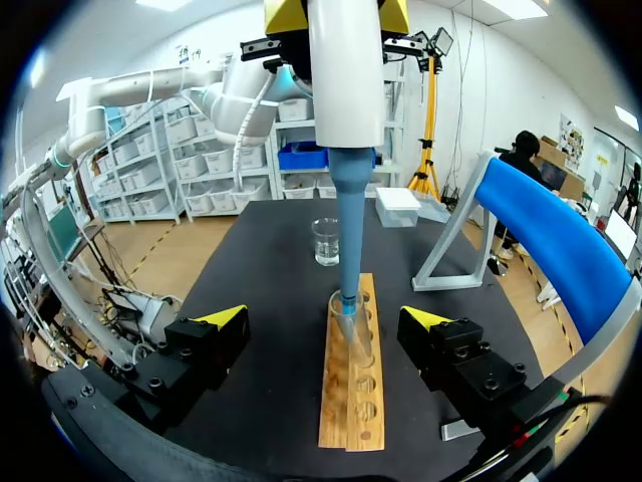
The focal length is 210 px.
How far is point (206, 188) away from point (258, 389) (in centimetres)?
247.5

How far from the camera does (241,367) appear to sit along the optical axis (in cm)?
25.9

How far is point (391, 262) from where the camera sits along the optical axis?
446 mm

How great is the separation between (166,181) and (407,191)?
2.515 m

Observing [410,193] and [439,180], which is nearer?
[410,193]

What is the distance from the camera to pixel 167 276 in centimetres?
145.3

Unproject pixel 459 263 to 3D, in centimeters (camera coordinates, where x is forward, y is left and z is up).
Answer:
(42.3, -31.7, -6.9)

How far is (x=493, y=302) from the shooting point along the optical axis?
0.314 metres

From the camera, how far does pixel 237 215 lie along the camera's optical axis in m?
2.236

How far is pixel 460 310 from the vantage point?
31.8 centimetres

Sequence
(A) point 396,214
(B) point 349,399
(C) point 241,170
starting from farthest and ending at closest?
1. (C) point 241,170
2. (A) point 396,214
3. (B) point 349,399

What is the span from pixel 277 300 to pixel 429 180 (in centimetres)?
232.9

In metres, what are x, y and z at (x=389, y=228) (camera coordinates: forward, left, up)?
(0.558, -0.175, 0.016)

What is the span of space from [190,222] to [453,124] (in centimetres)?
332.2

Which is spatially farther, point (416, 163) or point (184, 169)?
point (416, 163)

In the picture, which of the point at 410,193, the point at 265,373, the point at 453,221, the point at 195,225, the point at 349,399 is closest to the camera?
the point at 349,399

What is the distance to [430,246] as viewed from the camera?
1.586ft

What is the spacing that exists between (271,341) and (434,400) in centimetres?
26.7

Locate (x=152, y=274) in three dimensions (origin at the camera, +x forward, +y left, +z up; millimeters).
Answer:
(1454, 1595, -372)

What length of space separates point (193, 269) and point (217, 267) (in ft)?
4.640

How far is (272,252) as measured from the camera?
0.492 m

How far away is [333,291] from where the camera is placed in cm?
38.9

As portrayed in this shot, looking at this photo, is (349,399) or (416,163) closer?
(349,399)
